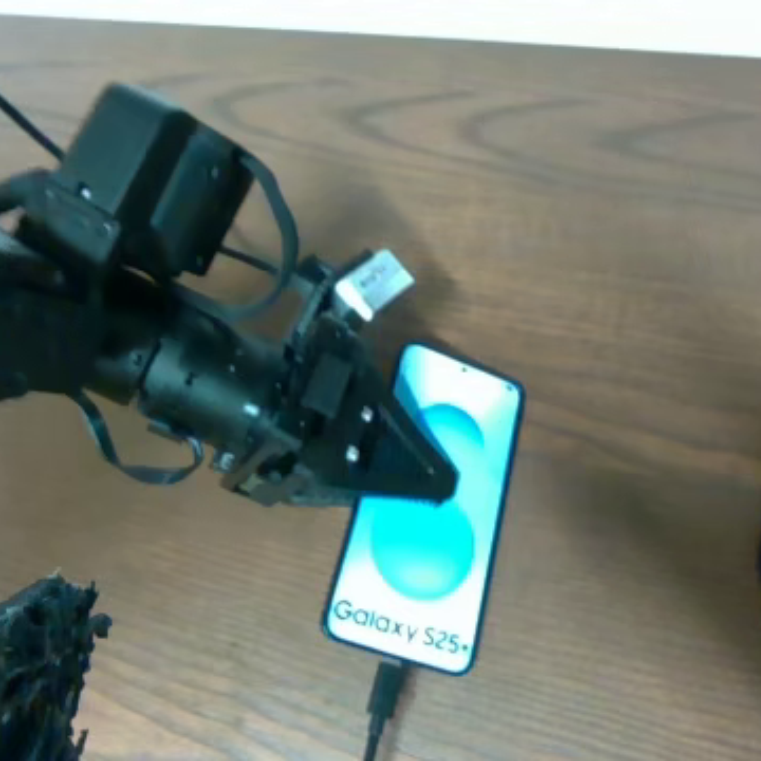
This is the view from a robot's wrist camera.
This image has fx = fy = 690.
Q1. Looking down the gripper's axis, how far ahead of the tips is the phone (inches)? Digits only.
A1. 8.0

